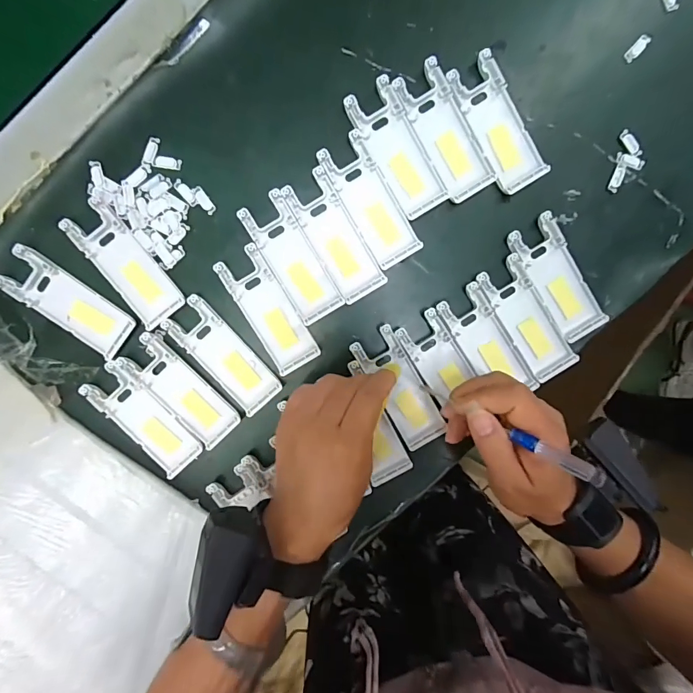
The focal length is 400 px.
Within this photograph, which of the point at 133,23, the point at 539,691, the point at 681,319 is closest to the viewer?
the point at 539,691

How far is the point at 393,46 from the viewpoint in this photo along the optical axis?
0.315 metres

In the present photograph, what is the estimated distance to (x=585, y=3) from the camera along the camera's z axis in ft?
1.038

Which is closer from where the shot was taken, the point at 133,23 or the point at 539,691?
the point at 539,691

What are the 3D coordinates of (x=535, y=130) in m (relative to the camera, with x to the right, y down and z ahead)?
(0.153, -0.175, 0.324)

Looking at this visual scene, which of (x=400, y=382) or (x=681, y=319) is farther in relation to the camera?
(x=681, y=319)

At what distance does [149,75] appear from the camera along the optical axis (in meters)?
0.306

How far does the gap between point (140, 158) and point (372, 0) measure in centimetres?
21.9

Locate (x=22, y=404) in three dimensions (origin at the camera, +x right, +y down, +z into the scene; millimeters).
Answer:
(-262, 47, 321)

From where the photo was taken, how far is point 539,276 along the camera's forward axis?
1.103 feet

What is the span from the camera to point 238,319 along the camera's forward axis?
33.2 centimetres

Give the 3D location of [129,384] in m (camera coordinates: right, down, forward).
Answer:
(-0.180, 0.032, 0.331)

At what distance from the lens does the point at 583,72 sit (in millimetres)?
322

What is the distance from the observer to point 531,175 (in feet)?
1.054

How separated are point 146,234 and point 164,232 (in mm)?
14

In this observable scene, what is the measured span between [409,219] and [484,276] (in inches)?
3.07

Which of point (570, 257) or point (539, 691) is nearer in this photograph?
point (539, 691)

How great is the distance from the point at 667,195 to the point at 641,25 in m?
0.136

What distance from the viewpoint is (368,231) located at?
1.074 ft

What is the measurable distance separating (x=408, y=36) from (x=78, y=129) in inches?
10.51

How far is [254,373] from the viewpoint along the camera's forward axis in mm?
339

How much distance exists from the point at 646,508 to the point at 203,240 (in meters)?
0.395

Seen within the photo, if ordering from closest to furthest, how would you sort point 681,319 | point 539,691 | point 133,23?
point 539,691
point 133,23
point 681,319
